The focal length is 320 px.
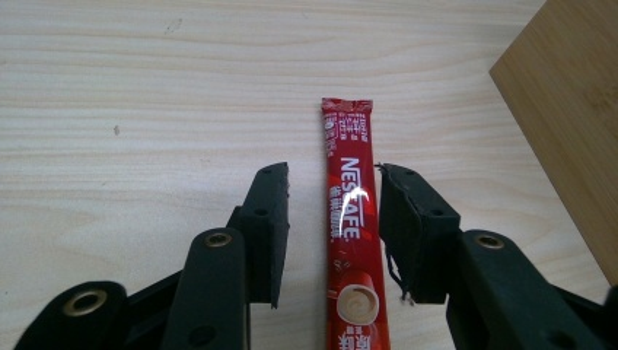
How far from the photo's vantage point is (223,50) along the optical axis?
18.7 centimetres

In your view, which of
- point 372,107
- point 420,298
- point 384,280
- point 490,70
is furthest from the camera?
point 490,70

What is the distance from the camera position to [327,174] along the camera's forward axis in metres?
0.147

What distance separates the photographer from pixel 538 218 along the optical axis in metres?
0.158

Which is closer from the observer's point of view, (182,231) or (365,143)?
(182,231)

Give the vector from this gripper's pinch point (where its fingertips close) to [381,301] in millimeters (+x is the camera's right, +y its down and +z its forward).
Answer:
(18, 40, 5)

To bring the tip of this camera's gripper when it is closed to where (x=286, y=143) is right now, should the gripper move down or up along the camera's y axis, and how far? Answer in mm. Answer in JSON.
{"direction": "up", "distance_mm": 23}

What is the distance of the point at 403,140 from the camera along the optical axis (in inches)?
6.74

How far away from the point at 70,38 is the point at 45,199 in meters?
0.101

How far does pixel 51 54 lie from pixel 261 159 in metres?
0.129

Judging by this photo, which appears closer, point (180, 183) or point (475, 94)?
point (180, 183)

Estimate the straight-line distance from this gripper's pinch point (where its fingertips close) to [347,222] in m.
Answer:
0.023

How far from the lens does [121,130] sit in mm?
150

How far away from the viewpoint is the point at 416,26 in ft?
0.742

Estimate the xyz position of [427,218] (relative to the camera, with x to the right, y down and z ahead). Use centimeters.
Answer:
(2.7, 1.0, 7.3)

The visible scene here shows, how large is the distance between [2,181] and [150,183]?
0.191 ft

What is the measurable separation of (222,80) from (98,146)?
6.9cm

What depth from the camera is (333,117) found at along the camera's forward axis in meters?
0.161

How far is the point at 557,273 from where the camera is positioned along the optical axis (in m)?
0.144

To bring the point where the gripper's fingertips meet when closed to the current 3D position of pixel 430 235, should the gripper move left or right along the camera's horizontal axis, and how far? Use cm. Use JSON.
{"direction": "right", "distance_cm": 1.9}

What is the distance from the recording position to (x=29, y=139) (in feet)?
0.464

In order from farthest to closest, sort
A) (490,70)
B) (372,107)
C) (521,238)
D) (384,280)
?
(490,70) → (372,107) → (521,238) → (384,280)

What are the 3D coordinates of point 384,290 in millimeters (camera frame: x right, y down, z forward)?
(29, 45, 122)

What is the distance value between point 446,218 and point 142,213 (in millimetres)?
118

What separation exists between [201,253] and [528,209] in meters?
0.164

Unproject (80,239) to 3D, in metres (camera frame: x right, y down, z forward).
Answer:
(-0.090, 0.025, 0.123)
